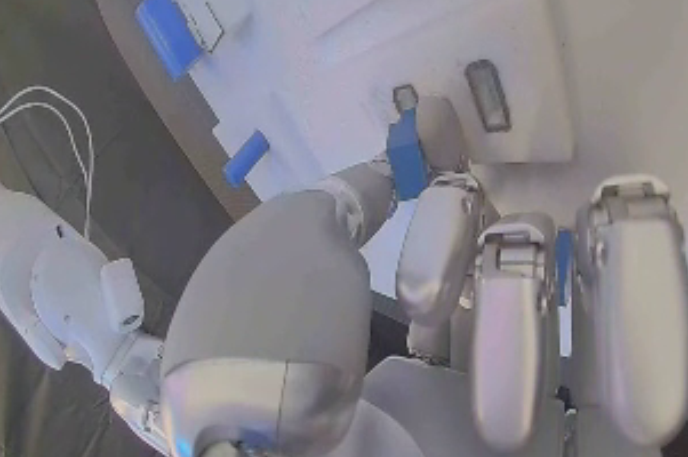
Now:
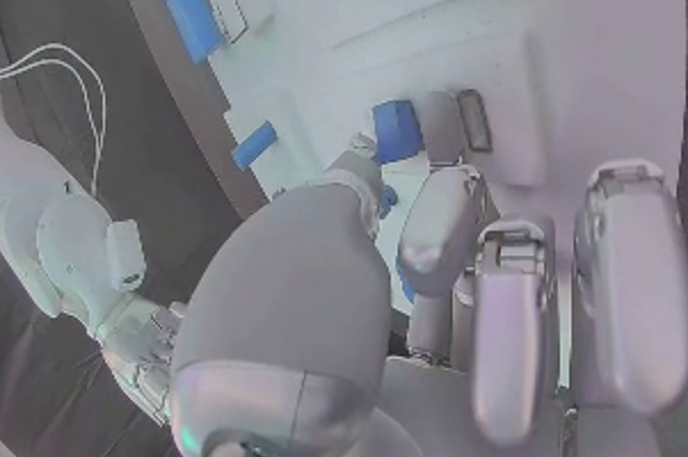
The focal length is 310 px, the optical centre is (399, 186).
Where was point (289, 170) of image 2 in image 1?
[286, 179]
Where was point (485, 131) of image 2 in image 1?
[502, 106]
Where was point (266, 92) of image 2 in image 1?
[252, 99]
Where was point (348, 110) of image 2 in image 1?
[344, 105]
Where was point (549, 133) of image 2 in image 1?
[576, 100]
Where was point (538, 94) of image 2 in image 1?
[561, 57]
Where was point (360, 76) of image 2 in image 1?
[351, 65]
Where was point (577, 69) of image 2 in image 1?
[606, 22]
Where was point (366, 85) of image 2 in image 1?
[360, 74]
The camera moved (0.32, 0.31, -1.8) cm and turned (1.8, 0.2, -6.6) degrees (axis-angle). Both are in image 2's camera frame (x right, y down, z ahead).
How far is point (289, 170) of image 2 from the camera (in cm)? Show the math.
Match in image 1: (286, 179)
Lens distortion: small
With the camera's turn undone = (286, 179) rotated by (-1.8, -0.2, 6.6) degrees = (286, 176)
Disparity in y = 176 − 170 = 6 px, too small to triangulate
Estimated depth ≈ 28.4 cm
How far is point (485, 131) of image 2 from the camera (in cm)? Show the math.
Match in image 1: (502, 106)
Lens distortion: too large to triangulate
Estimated depth ≈ 12.5 cm
